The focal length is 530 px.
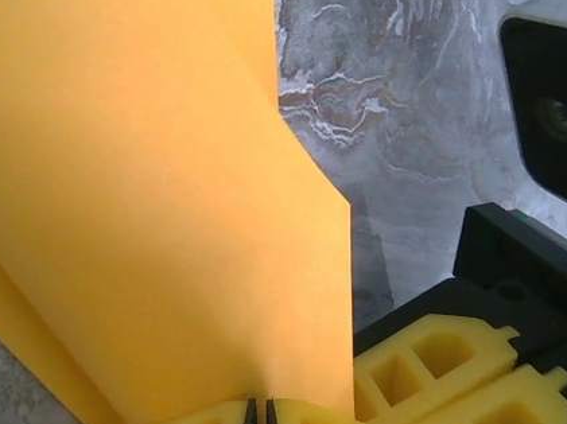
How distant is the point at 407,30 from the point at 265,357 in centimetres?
9.5

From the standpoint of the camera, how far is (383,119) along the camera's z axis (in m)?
0.14

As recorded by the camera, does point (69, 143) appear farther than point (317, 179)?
No

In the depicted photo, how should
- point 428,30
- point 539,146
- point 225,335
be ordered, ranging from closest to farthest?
point 225,335
point 539,146
point 428,30

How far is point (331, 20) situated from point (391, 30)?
0.086ft

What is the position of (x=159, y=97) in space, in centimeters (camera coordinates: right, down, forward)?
(-1.6, -1.4, 6.6)

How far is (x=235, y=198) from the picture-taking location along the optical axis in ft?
0.25

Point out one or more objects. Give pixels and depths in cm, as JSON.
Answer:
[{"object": "paper", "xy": [112, 148], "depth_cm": 6.3}]

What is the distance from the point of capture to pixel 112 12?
2.40 inches

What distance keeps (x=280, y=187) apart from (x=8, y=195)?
3.8 cm

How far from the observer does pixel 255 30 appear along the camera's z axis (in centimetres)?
8.5

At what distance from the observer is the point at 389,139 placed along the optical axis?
142 millimetres

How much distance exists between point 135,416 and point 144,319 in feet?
0.06

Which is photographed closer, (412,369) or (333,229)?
(333,229)

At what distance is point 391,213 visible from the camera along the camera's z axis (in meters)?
0.15

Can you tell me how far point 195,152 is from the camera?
0.231 ft

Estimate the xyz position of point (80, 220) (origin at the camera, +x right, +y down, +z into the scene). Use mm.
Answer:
(-25, 1, 63)

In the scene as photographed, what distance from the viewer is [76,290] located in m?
0.07
